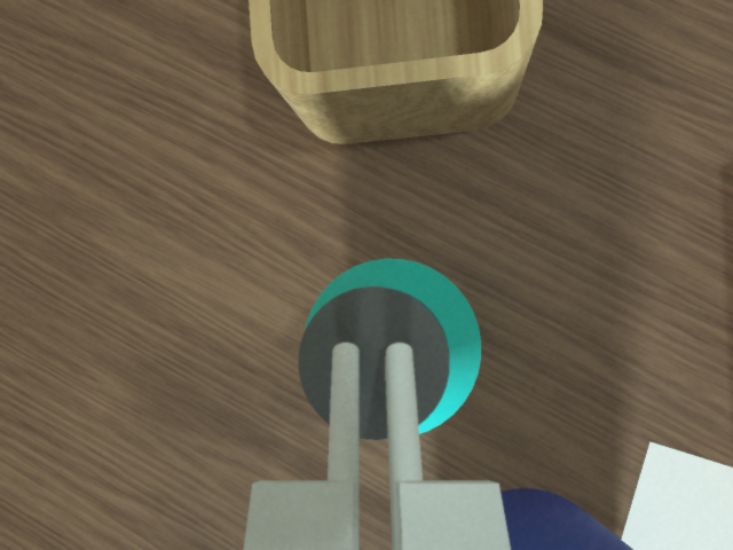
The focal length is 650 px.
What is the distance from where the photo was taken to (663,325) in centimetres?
24.8

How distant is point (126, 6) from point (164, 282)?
0.120m

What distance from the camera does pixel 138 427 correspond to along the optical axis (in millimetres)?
272

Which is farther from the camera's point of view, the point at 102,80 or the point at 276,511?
the point at 102,80

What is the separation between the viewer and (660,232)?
0.249 metres

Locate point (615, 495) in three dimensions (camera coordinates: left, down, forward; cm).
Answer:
(-9.5, 8.4, 24.8)

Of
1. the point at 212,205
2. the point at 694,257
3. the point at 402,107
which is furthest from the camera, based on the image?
the point at 212,205

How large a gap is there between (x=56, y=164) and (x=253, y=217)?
9.1cm

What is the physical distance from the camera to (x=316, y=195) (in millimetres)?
267

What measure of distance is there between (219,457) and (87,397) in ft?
0.206

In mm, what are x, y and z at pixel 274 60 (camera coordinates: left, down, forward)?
(29, -67, 203)

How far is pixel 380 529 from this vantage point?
0.258 m

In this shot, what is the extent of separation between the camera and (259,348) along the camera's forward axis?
0.876 ft

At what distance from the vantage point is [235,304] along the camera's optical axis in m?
0.269

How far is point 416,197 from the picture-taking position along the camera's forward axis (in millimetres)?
261

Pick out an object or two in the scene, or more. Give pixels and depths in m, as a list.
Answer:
- bottle [386, 325]: 0.127 m

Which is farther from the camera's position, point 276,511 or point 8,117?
point 8,117

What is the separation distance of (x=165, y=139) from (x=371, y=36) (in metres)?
0.096
